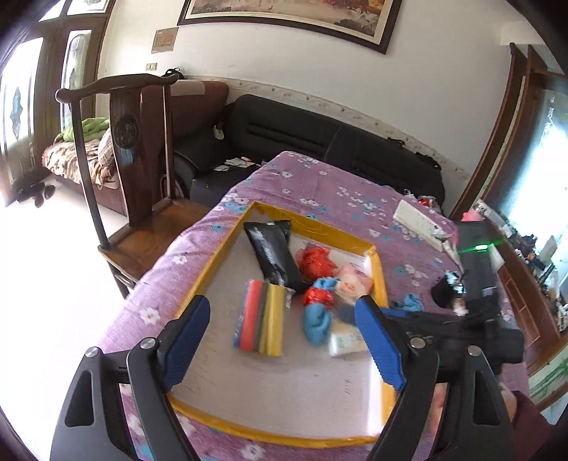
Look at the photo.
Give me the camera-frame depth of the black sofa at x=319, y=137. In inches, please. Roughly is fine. 57 inches
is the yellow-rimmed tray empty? no, it has items in it
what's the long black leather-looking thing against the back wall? a sofa
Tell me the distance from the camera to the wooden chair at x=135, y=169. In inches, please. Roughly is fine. 23 inches
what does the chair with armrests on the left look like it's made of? It looks like it's made of dark wood.
